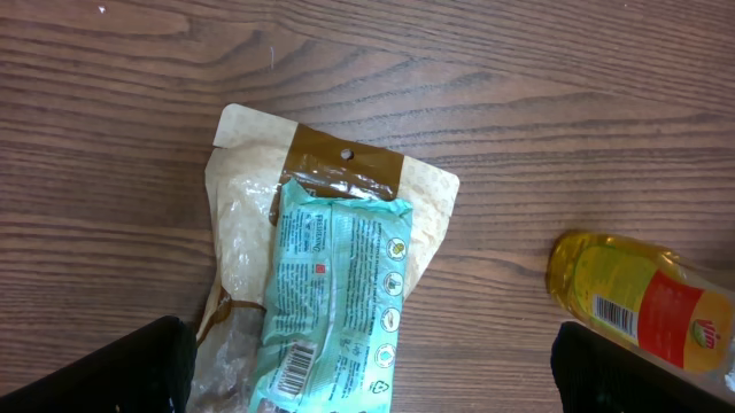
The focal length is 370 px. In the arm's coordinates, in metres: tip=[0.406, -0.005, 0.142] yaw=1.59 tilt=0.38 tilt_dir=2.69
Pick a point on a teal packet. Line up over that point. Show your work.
Teal packet: pixel (340, 248)
Going straight down, the gripper lands at: (331, 246)
Error right in the image ≈ 0.005 m
Error up in the image ≈ -0.001 m
Image right, in the arm's axes = (cos(yaw), sin(yaw)) = (cos(1.59), sin(1.59)) = (-0.019, 1.000)
Image up, in the arm's axes = (-sin(yaw), cos(yaw)) = (-1.000, -0.019)
Move = error right * image right + error up * image up = 0.005 * (-0.019, 1.000) + (-0.001) * (-1.000, -0.019) = (0.001, 0.005) m
New position = tip + move = (0.406, -0.005) + (0.001, 0.005) = (0.407, 0.000) m
Length of the move = sqrt(0.001^2 + 0.005^2) = 0.005 m
Lined up before moving (within 0.02 m)? 0.005 < 0.02, so yes
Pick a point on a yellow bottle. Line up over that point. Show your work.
Yellow bottle: pixel (639, 294)
Going straight down, the gripper lands at: (331, 246)
Error right in the image ≈ 0.175 m
Error up in the image ≈ -0.028 m
Image right, in the arm's axes = (cos(yaw), sin(yaw)) = (cos(1.59), sin(1.59)) = (-0.019, 1.000)
Image up, in the arm's axes = (-sin(yaw), cos(yaw)) = (-1.000, -0.019)
Move = error right * image right + error up * image up = 0.175 * (-0.019, 1.000) + (-0.028) * (-1.000, -0.019) = (0.025, 0.176) m
New position = tip + move = (0.406, -0.005) + (0.025, 0.176) = (0.431, 0.171) m
Length of the move = sqrt(0.025^2 + 0.176^2) = 0.178 m
Lined up before moving (within 0.02 m)? 0.178 >= 0.02, so no
